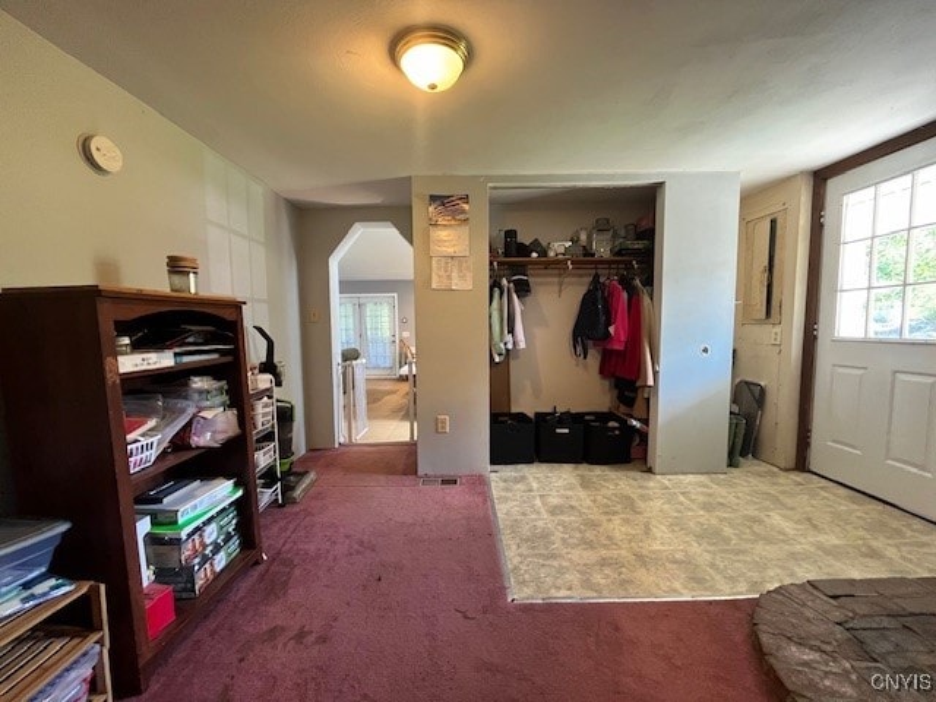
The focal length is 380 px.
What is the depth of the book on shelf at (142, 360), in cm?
127.0
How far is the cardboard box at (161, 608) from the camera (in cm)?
128.7
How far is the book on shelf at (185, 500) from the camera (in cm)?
144.3
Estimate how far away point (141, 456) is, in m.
1.262
